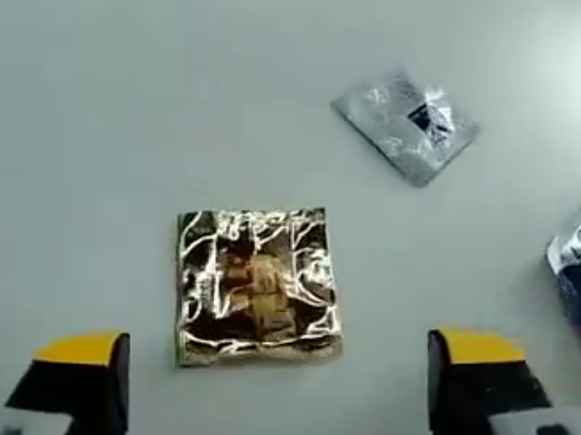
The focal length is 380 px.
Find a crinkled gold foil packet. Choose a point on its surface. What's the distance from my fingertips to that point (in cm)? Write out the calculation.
Where the fingertips would meet: pixel (272, 309), depth ≈ 12.4 cm
Crinkled gold foil packet: pixel (255, 270), depth ≈ 14.5 cm
Ahead = object depth - fingertip depth = 14.5 - 12.4 = 2.1 cm
Right of the fingertips ≈ -0.7 cm
Down from the fingertips ≈ -0.9 cm
Total distance = √(ahead² + right² + down²) = √(2.1² + (-0.7)² + (-0.9)²) = 2.4 cm
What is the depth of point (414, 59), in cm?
21.5
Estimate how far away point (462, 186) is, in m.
0.17
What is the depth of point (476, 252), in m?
0.15
